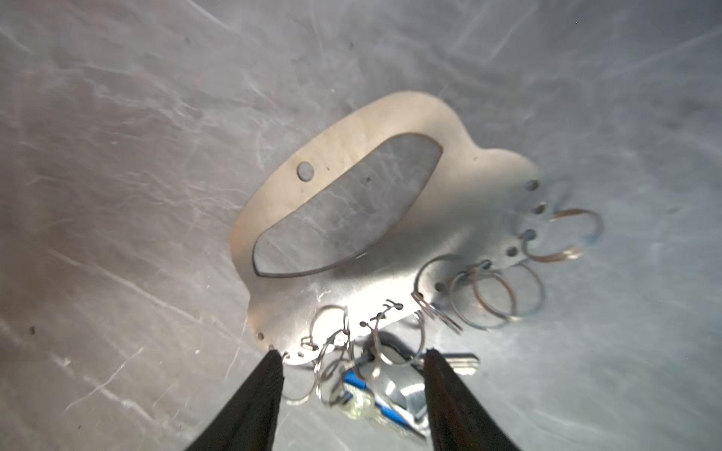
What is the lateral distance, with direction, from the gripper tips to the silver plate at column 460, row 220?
For the silver plate at column 460, row 220: 4.5 cm right.
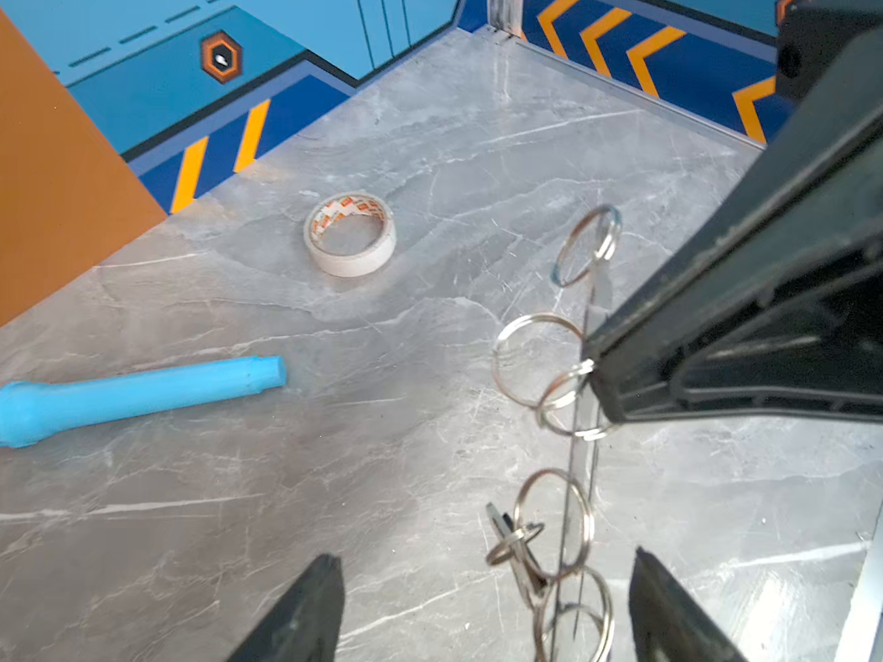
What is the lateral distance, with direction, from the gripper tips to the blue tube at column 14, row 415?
For the blue tube at column 14, row 415: 35.7 cm left.
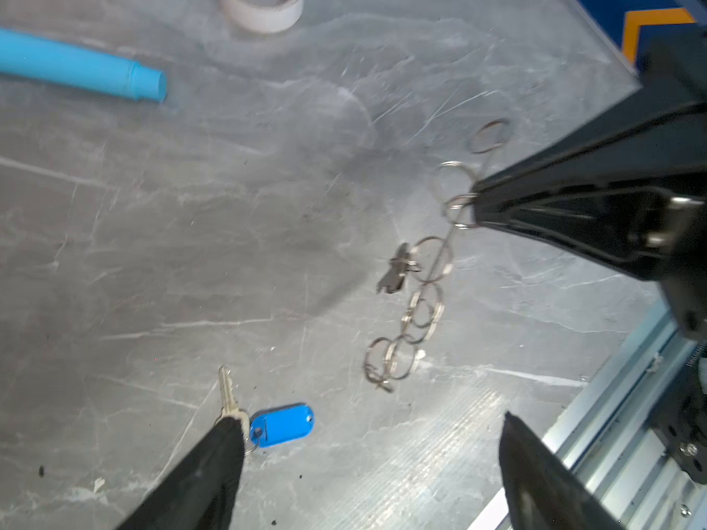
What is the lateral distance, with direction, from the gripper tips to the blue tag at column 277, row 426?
For the blue tag at column 277, row 426: 7.0 cm left.
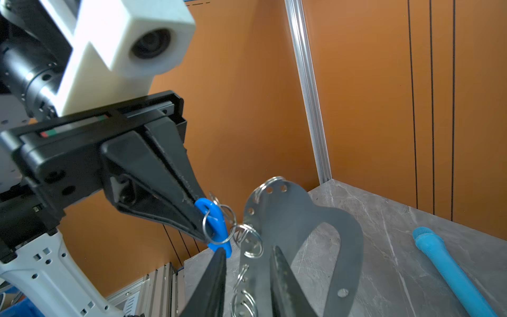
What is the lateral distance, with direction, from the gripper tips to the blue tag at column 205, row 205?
For the blue tag at column 205, row 205: 2.5 cm left.
